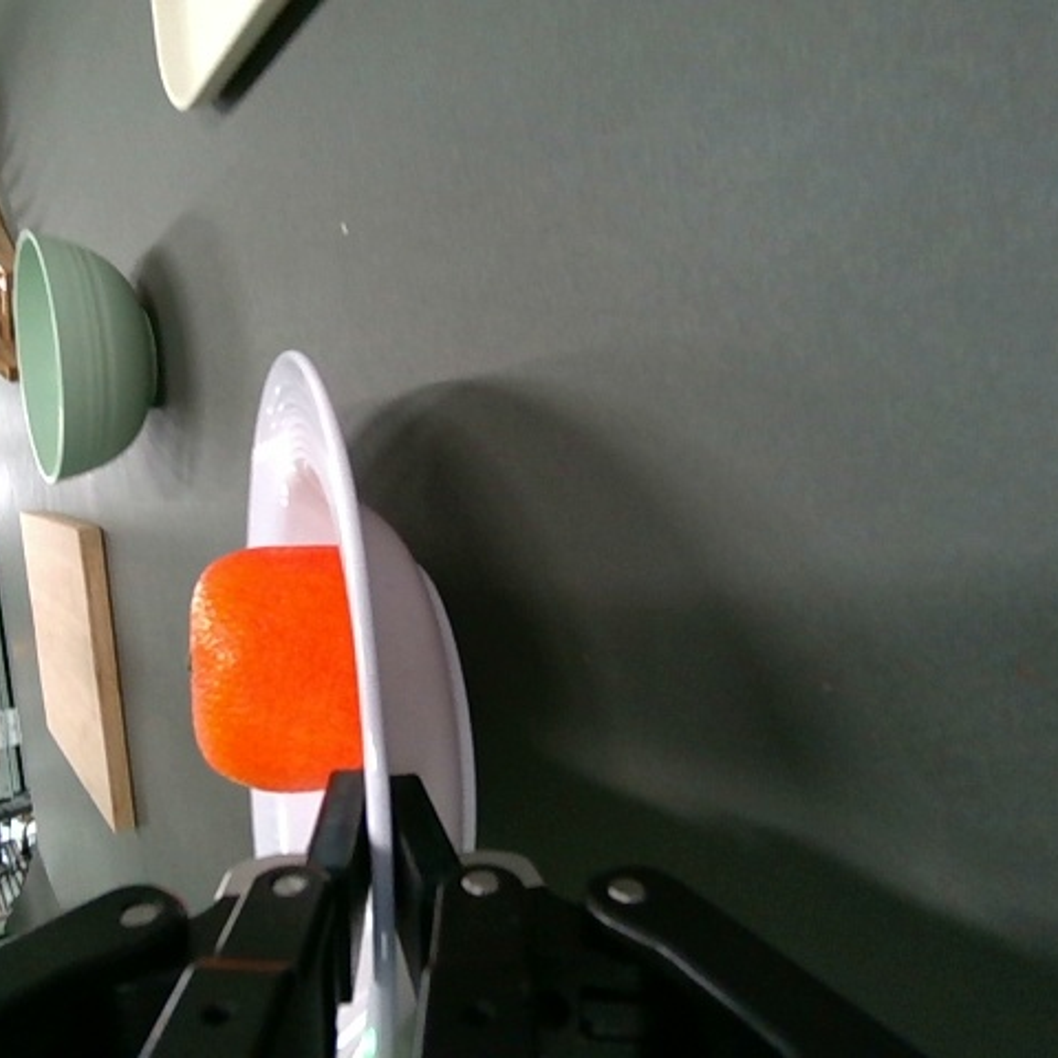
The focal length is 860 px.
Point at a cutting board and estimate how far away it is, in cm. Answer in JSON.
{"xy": [67, 567], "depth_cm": 70.8}
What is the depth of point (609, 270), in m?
0.182
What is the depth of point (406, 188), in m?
0.243
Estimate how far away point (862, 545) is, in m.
0.142
